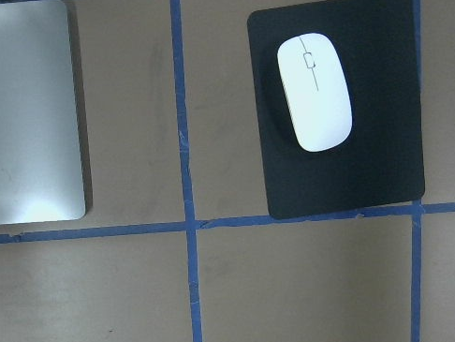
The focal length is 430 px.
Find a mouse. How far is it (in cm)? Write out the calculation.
Pixel: (315, 91)
Edges: (302, 34), (330, 148)
Span in the image = √((330 − 302)² + (148 − 34)²) = 117 px
True span ≈ 11.3 cm
Depth = focal length × true span ÷ span in the image = 430 × 11.3 ÷ 117 = 41.5 cm
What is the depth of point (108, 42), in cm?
42.9
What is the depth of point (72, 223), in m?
0.45
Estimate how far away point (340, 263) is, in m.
0.46
